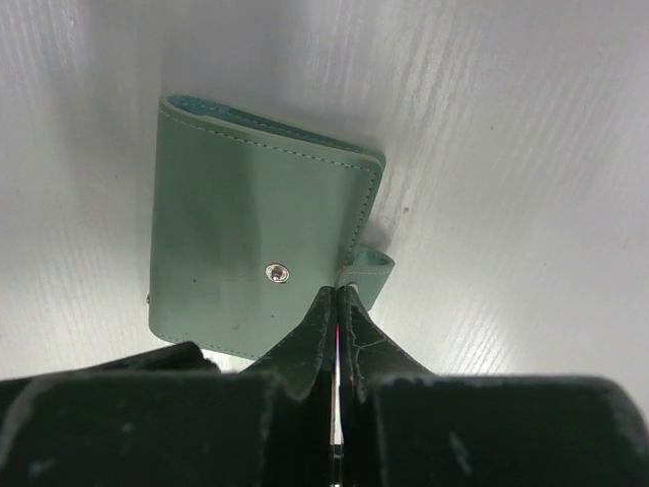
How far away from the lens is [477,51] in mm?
140

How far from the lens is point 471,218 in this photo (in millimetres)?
173

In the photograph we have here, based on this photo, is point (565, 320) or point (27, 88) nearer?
point (27, 88)

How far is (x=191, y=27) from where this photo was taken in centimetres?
14.0

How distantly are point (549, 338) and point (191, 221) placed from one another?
173 mm

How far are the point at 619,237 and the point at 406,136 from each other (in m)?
0.101

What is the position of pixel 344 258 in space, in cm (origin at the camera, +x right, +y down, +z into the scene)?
(0.7, 0.5, 15.9)

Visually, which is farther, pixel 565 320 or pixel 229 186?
pixel 565 320

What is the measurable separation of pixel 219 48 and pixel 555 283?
0.165 m

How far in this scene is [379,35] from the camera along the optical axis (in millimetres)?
138

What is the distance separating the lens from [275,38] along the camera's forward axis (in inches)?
5.52

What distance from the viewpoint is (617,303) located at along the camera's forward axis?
0.640ft

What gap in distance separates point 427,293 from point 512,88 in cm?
9.2

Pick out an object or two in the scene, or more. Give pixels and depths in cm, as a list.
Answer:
- card holder (248, 233): 15.8 cm

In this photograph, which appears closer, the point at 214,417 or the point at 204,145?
the point at 214,417

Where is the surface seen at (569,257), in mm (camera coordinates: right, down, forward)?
(104, 6, 182)

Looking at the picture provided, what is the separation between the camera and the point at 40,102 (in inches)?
6.09

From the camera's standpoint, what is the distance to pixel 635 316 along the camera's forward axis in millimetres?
199
